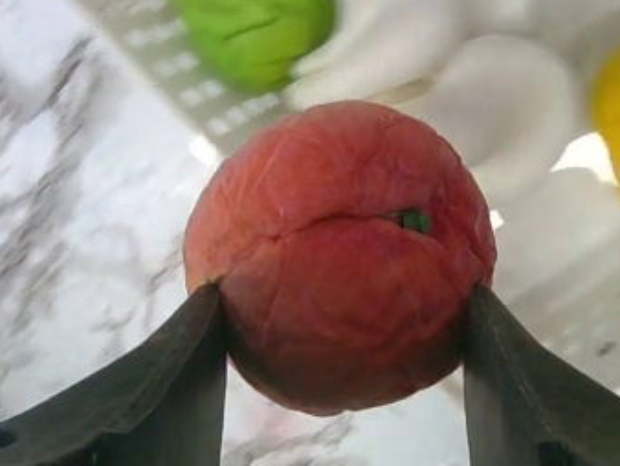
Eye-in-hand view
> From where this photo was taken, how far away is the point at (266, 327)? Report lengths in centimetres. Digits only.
12.9
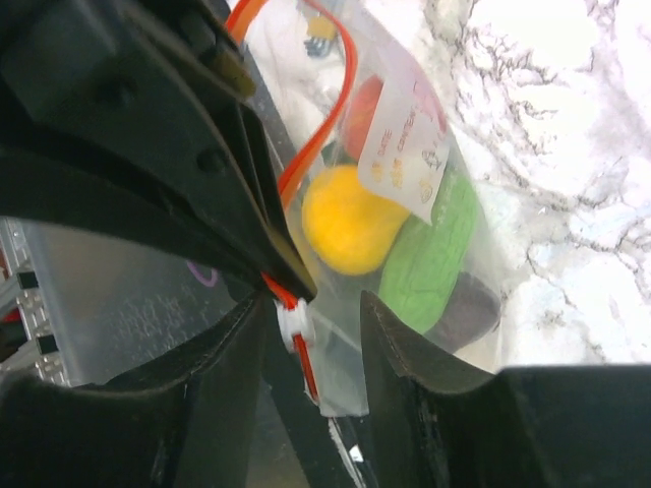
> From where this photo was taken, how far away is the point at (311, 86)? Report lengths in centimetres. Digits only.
41.1
